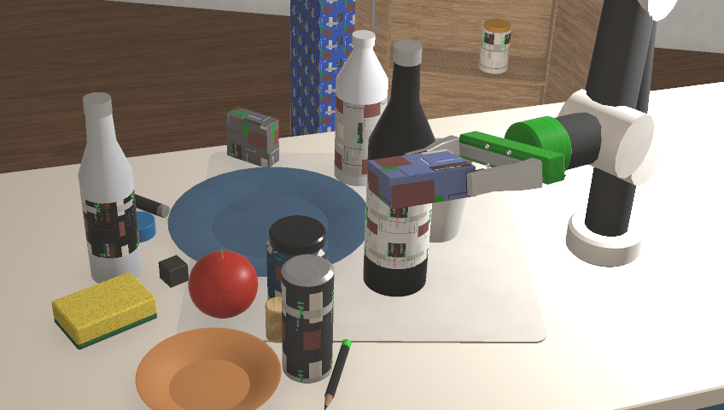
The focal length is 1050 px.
Depth estimate for the can located at (307,318), please.
(a) 61 cm (b) 182 cm (c) 315 cm (d) 105 cm
Answer: d
How far does the sponge located at (104,310) lie from the point of view of this shot?
(a) 57 cm (b) 115 cm
Answer: b
Distance of the plate located at (208,371) from the lens?
(a) 111 cm (b) 69 cm
Answer: a
How far into the scene is pixel (216,219), counting from the camera?
(a) 258 cm (b) 71 cm (c) 135 cm (d) 37 cm
Answer: c
Using depth, how far is the can located at (307,318) from the bottle located at (403,227)?
(a) 34 cm (b) 19 cm (c) 63 cm
Answer: b
Estimate, in the real 3D scene, the distance from the sponge located at (104,310) to the plate located at (208,371).
(a) 14 cm (b) 10 cm
Answer: a
Give me the range from the camera to pixel (103,266).
(a) 224 cm (b) 411 cm (c) 122 cm
Answer: c
Give the 3D distance separating pixel (216,219) and pixel (337,365).
(a) 32 cm (b) 65 cm
Answer: a
